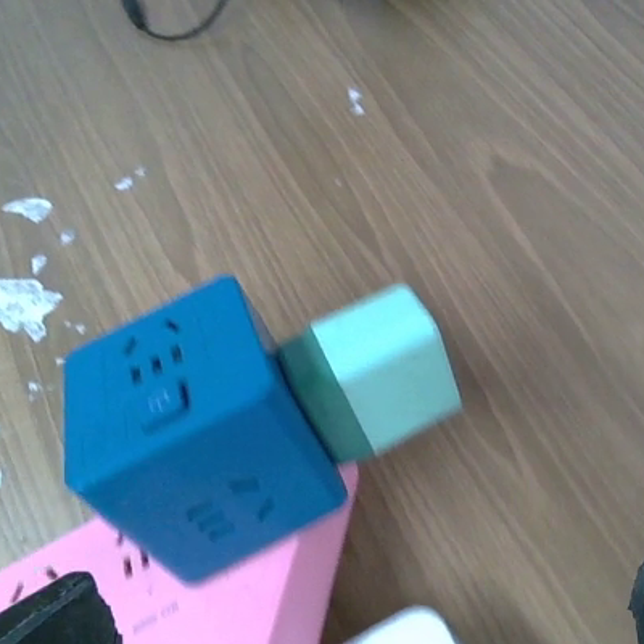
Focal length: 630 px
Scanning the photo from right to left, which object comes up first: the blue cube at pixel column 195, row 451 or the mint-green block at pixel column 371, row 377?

the mint-green block

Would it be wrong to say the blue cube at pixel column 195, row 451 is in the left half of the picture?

no

